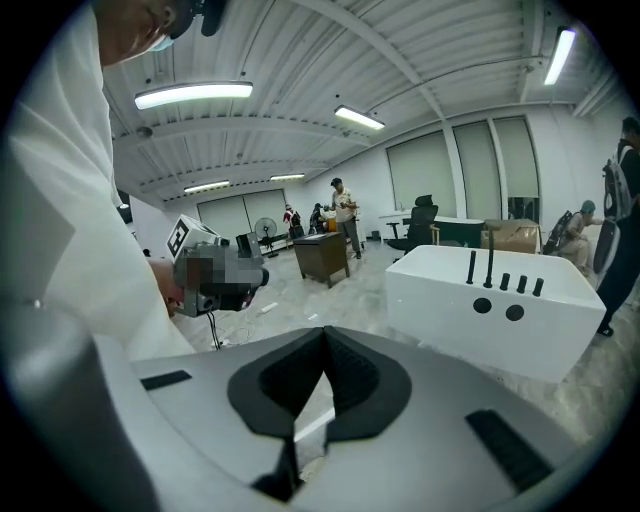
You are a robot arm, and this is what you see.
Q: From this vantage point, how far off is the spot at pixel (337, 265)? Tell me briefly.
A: Close to 2.2 m.
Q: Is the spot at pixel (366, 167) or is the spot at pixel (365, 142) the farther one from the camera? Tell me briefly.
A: The farther one is the spot at pixel (366, 167).
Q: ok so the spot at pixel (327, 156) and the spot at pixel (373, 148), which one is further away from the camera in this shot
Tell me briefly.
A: I'd go with the spot at pixel (327, 156).
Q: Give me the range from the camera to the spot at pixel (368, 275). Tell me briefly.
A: The camera is 2.3 m from the spot at pixel (368, 275).
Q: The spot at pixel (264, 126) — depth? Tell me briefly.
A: 1.8 m.
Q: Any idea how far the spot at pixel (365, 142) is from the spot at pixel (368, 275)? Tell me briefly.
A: Close to 3.3 m.
